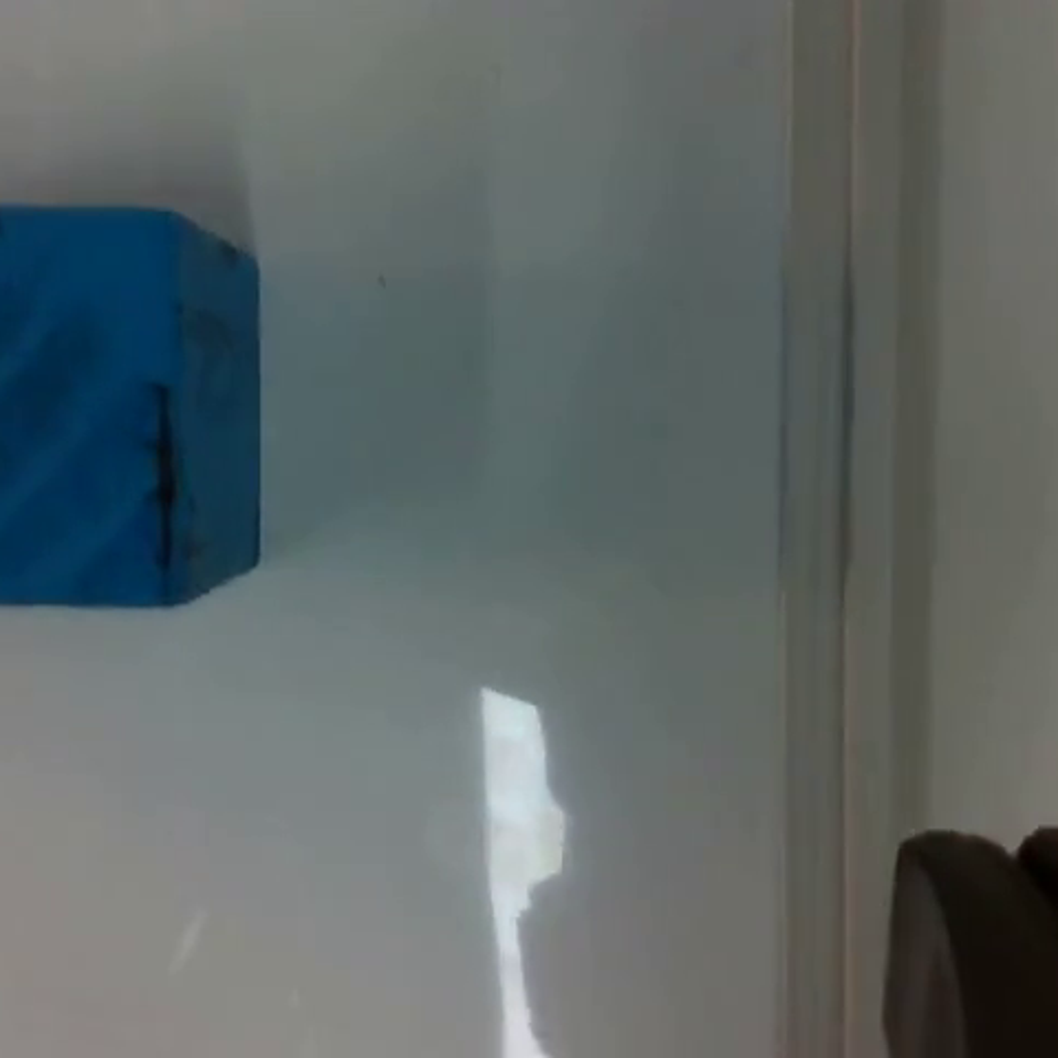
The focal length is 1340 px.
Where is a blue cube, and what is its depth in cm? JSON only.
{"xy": [7, 400], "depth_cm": 16.6}
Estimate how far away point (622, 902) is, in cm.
21.8
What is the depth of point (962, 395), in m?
0.215
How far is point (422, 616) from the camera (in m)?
0.217
